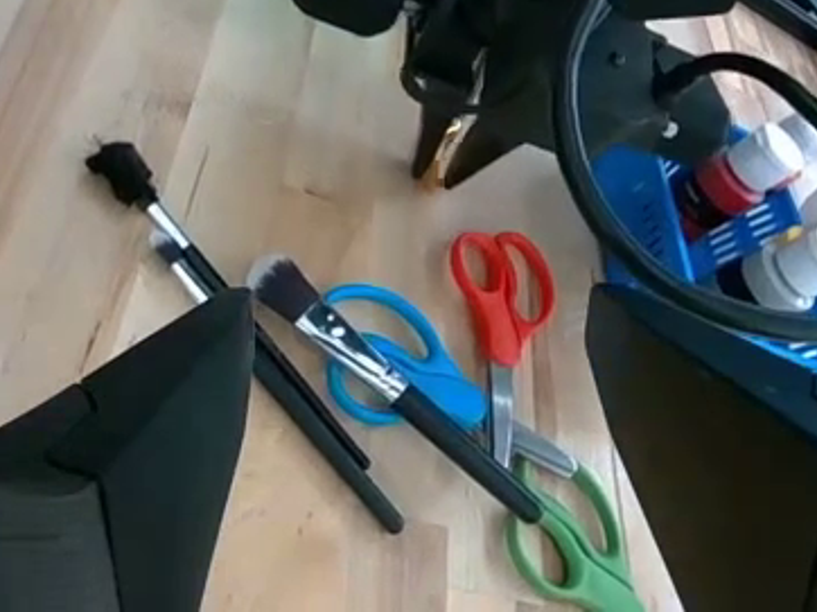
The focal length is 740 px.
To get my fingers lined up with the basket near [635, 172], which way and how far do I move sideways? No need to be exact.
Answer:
13 centimeters right
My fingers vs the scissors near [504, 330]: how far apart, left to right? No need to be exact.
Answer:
5 centimeters right
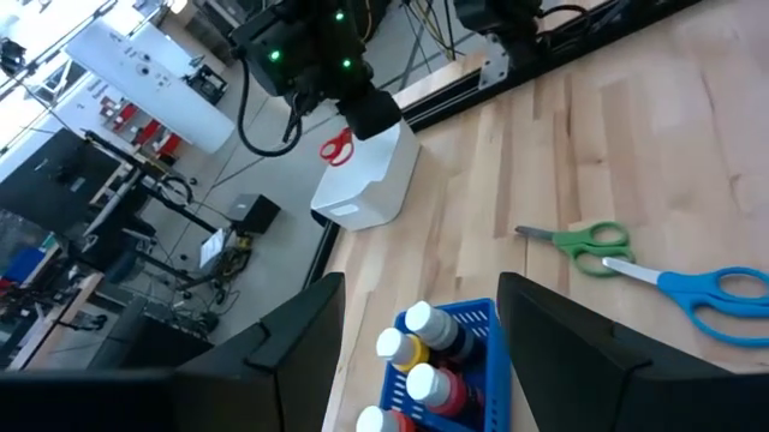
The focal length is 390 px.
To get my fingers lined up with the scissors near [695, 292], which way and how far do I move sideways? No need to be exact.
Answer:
22 centimeters right
